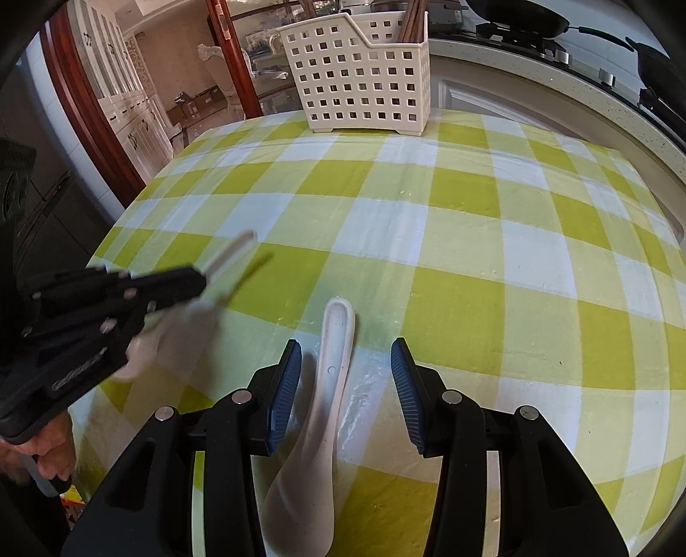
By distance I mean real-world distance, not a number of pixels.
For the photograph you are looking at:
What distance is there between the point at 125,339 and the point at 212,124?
165.47 inches

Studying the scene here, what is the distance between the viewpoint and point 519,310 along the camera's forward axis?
128mm

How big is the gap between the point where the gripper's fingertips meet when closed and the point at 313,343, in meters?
0.021

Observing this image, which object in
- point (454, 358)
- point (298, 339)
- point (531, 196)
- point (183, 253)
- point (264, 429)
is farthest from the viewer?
point (183, 253)

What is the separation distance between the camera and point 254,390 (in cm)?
8.4

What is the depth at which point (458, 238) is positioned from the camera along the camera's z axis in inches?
6.40

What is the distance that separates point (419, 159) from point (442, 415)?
0.729ft

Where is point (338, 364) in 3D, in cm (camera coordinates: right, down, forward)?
(-0.3, 4.0, 12.6)

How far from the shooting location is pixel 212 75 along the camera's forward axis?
1.581 metres

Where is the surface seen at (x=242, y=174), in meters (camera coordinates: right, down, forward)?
(-0.116, -0.124, 0.265)

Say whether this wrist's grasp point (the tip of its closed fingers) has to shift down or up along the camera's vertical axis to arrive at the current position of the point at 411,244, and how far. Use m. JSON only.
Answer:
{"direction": "up", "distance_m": 0.062}

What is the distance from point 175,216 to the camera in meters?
0.249

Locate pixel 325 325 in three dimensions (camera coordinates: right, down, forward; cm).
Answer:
(-1.0, 2.2, 13.5)

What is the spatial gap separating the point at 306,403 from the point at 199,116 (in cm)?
545.1

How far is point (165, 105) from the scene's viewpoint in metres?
3.191

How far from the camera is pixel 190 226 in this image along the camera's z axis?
228mm

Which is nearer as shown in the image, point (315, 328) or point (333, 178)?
point (315, 328)

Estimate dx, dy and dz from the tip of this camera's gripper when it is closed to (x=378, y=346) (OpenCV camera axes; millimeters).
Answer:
(16, -4, 4)

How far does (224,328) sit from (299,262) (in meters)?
0.066

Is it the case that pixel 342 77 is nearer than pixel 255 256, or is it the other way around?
pixel 255 256

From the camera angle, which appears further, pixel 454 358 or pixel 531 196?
pixel 531 196

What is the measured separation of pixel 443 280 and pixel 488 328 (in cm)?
3.9

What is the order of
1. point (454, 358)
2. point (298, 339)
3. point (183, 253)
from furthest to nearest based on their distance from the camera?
point (183, 253), point (298, 339), point (454, 358)

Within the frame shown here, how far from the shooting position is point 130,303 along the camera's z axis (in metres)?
0.090

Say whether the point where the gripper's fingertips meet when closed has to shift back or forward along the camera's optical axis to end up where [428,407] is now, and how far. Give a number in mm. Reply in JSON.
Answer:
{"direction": "back", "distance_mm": 53}

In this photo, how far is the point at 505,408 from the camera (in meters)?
0.101

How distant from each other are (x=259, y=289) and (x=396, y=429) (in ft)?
0.388
